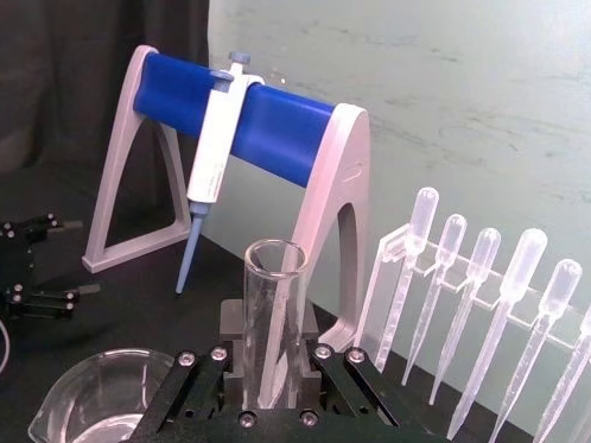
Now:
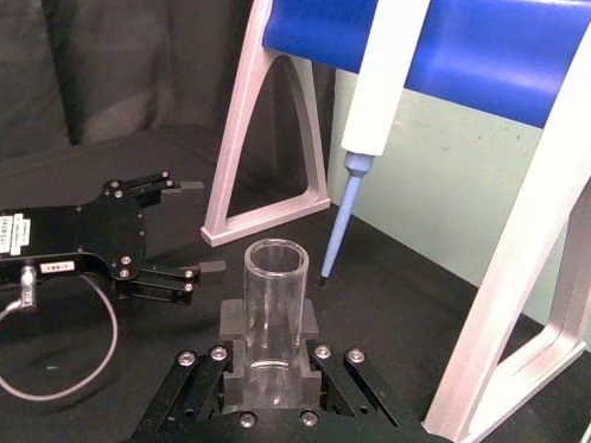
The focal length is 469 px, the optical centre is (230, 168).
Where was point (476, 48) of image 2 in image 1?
[272, 132]
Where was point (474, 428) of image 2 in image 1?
hidden
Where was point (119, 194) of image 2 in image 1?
[11, 234]
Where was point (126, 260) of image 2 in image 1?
[18, 288]
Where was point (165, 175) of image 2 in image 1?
[50, 216]
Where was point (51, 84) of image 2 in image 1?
out of view
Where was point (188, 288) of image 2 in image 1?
[69, 306]
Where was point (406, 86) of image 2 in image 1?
[231, 153]
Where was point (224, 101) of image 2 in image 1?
[106, 140]
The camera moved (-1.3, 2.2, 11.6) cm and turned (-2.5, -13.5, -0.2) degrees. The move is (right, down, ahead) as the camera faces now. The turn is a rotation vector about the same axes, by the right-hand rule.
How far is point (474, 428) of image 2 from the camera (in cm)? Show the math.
Same point in image 1: hidden, so can't triangulate
Depth ≈ 30.0 cm
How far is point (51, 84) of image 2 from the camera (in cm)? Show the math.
Same point in image 1: out of view, so can't triangulate
Depth ≈ 68.9 cm
